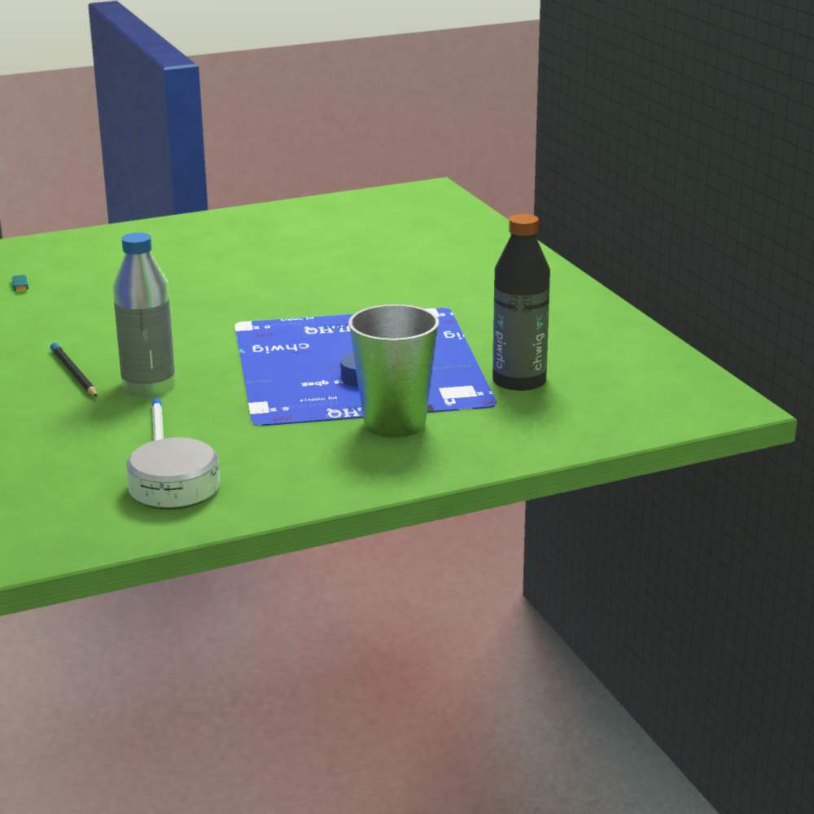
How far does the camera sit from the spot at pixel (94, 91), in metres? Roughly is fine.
~5.7m
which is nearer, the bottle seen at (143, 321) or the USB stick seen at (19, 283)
the bottle
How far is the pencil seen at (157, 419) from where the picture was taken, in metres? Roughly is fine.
~1.6m
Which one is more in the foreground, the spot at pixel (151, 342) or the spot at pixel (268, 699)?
the spot at pixel (151, 342)
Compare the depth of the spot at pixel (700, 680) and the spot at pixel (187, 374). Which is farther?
the spot at pixel (700, 680)
